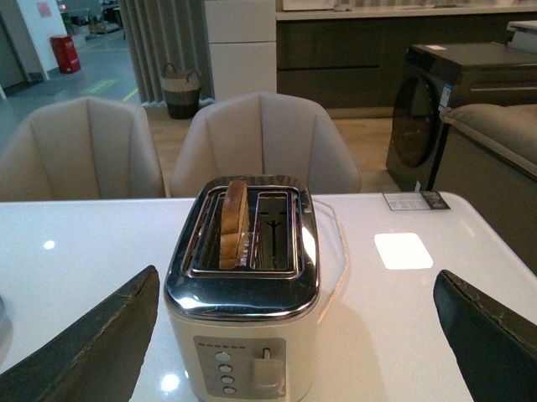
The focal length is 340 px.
end effector centering move for the toaster @ (245, 318)	left: 3 cm / down: 16 cm
axial distance tip to the bread @ (233, 226)	21 cm
the bread @ (233, 226) left/right of gripper	left
the toaster @ (245, 318) depth along approach from the gripper tips	12 cm
